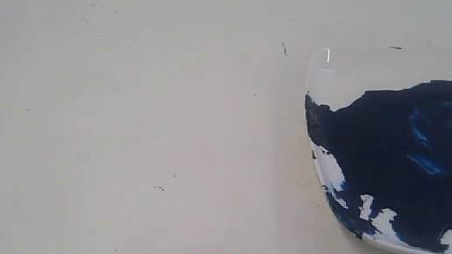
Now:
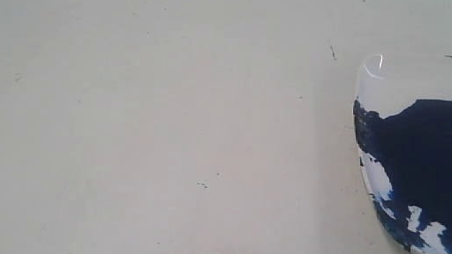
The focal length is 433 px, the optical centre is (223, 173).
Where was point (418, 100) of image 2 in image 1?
[366, 92]
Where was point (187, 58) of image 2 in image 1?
[140, 60]
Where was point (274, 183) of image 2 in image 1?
[230, 181]
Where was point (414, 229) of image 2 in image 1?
[366, 217]
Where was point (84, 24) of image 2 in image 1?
[31, 30]
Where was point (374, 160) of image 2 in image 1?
[327, 153]
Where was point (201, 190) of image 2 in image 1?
[158, 193]
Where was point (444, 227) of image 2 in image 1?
[395, 213]
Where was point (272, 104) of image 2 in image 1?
[226, 102]
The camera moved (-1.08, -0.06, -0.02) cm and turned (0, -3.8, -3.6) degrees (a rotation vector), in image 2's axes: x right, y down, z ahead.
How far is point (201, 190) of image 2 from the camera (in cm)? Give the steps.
Same point in image 1: (158, 193)
Lens distortion: small
Corrected for the turn = (158, 193) rotated by (0, 3.8, 3.6) degrees = (186, 190)
Disparity in x = 186 − 201 = -15 px
Pixels from centre = 186 − 223 = -37 px
Depth = (focal length × move right − pixels from centre × move ahead) ÷ disparity = (433 × (-1.08) − (-37) × (-0.02)) ÷ (-15) = (-467.64 − 0.74) ÷ (-15) = -468.38 ÷ (-15) = 31.2 cm
